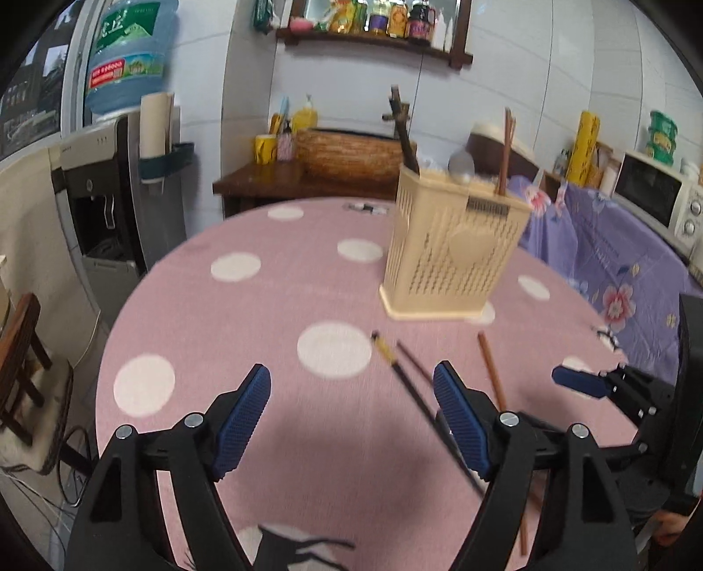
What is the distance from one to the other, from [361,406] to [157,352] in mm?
203

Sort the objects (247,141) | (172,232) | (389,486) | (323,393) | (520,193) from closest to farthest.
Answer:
(389,486) < (323,393) < (520,193) < (172,232) < (247,141)

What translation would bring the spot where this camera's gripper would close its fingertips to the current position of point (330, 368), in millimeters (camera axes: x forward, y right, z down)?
(105, -19, 31)

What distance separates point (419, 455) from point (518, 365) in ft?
0.551

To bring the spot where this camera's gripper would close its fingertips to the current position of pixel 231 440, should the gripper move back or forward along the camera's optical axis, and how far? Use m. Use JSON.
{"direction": "back", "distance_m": 0.061}

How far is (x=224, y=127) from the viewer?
24.88 inches

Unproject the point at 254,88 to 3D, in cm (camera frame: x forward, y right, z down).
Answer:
(70.4, -34.9, -73.9)

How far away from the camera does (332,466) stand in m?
0.164

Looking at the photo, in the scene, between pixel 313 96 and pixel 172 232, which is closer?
pixel 172 232

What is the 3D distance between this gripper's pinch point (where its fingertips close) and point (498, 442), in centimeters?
8.1

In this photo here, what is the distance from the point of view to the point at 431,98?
845mm

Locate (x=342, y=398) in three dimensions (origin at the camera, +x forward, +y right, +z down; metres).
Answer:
(0.213, -0.008, 0.086)

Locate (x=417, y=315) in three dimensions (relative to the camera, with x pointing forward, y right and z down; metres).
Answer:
(0.301, 0.074, 0.023)

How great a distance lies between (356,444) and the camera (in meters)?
0.180

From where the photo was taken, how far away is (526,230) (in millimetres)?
648

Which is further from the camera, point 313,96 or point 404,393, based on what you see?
point 313,96

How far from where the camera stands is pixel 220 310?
0.272 meters

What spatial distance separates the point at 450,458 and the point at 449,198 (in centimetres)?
21.5

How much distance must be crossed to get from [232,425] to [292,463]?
119mm

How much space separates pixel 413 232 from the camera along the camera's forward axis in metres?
0.236

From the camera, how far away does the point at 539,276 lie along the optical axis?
45.2 cm

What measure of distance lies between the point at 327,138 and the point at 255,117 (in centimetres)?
42.7

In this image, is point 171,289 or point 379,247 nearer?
point 171,289

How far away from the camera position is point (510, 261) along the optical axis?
18.74 inches

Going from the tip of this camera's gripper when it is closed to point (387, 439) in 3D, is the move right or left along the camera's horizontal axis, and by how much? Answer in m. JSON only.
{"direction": "right", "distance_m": 0.028}

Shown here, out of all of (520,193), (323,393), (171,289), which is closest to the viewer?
(323,393)

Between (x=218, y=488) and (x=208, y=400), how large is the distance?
0.249 ft
